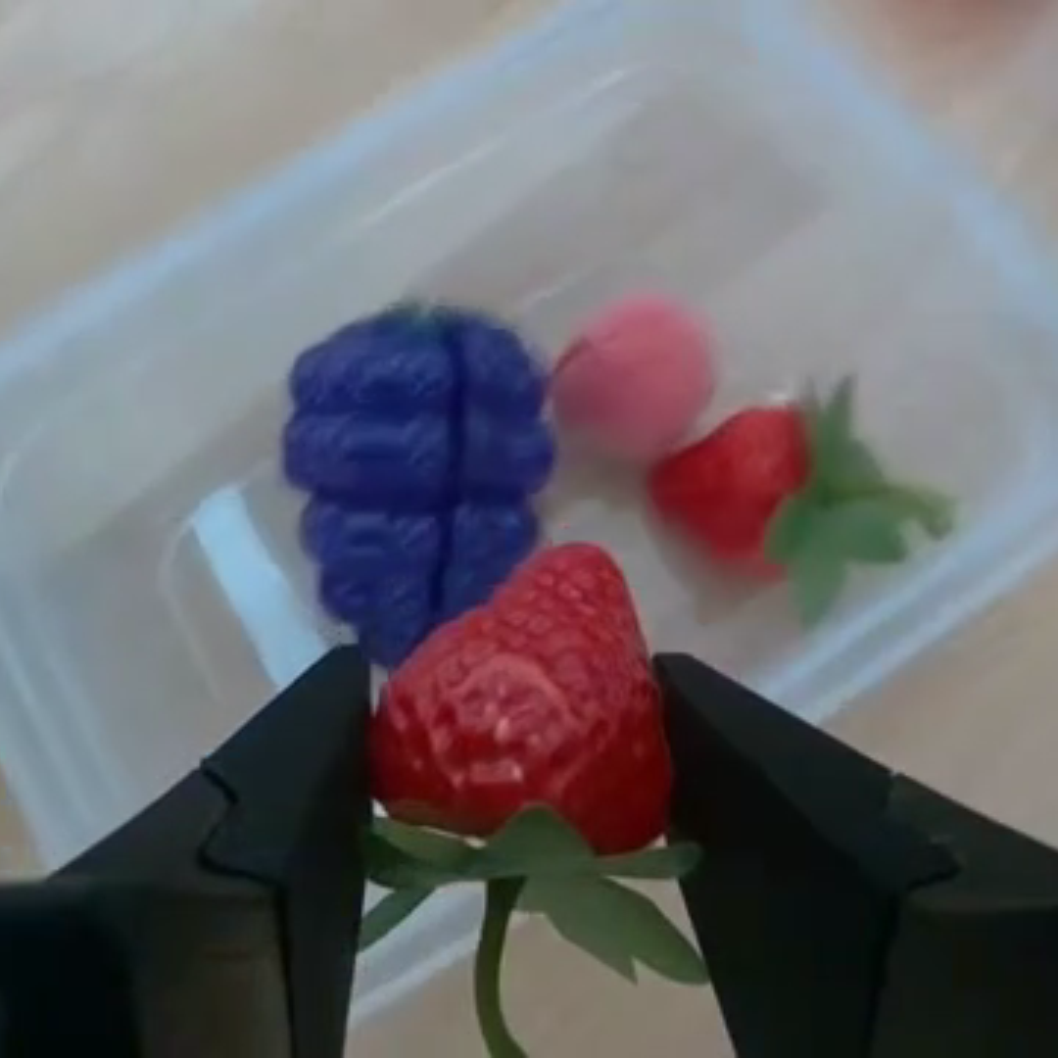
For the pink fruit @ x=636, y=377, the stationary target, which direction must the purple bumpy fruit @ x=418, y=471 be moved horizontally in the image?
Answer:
right
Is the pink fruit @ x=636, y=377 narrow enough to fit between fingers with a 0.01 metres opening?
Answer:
No
